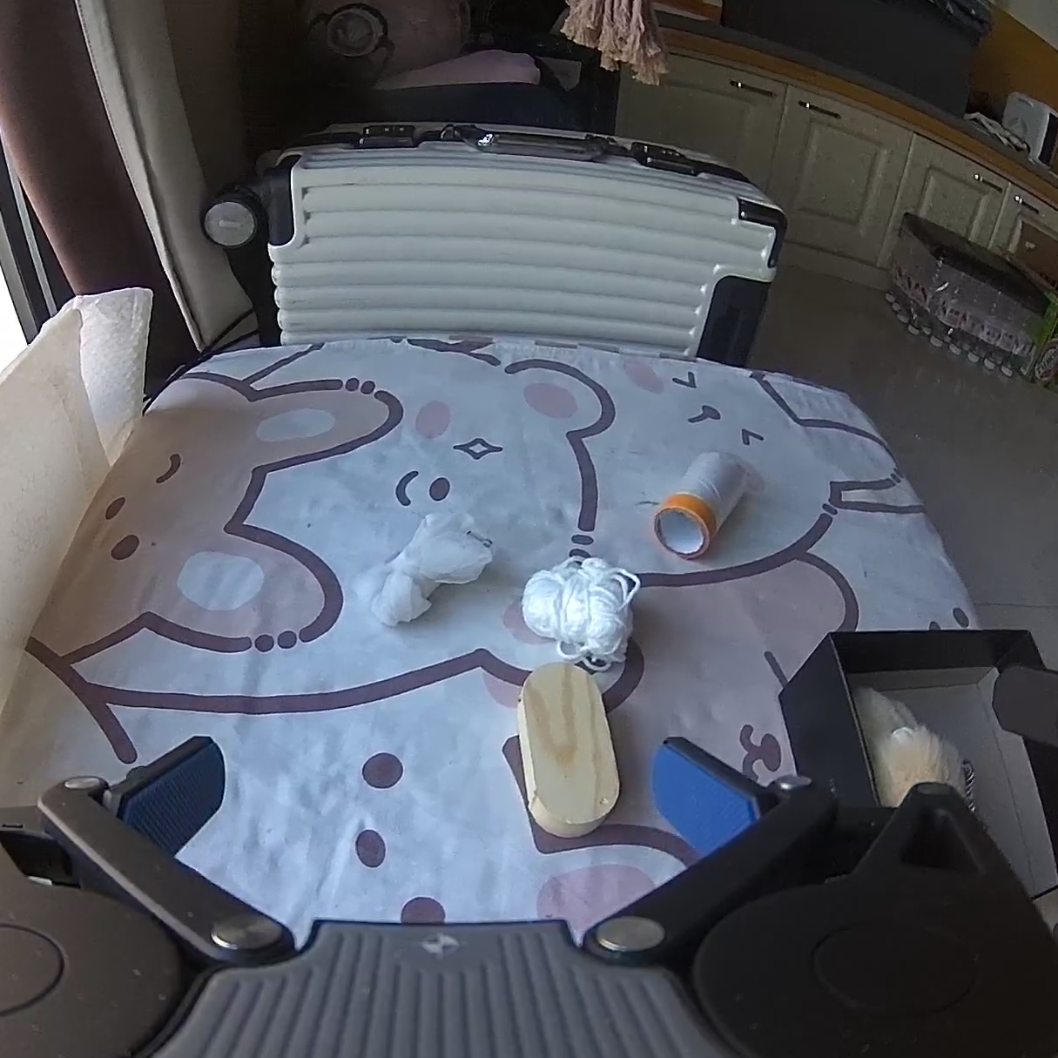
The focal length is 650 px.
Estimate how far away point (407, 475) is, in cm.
47.9
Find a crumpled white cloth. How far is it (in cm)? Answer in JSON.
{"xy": [427, 567], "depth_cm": 37.7}
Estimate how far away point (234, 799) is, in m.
0.326
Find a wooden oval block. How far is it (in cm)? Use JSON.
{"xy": [567, 754], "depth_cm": 31.6}
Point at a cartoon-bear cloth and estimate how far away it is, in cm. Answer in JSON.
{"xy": [353, 724], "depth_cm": 35.4}
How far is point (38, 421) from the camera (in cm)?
38.1
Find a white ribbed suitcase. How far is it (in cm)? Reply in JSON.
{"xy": [510, 245], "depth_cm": 51.6}
